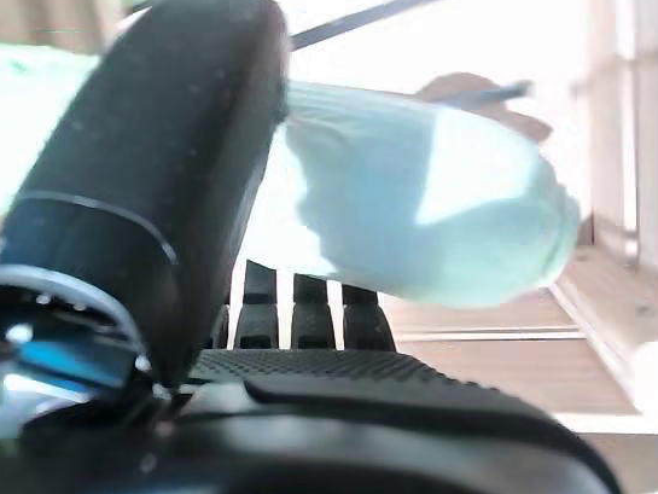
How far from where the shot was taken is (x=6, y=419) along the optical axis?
0.04 metres

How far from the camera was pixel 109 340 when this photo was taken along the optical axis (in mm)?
49

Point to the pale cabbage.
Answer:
[403, 209]

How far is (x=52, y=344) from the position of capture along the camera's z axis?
0.05 m

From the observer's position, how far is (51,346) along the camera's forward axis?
1.83 inches

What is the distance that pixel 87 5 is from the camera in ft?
0.88

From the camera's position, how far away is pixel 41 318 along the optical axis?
0.05 meters

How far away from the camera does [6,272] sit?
42 mm

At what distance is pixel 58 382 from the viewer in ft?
0.15
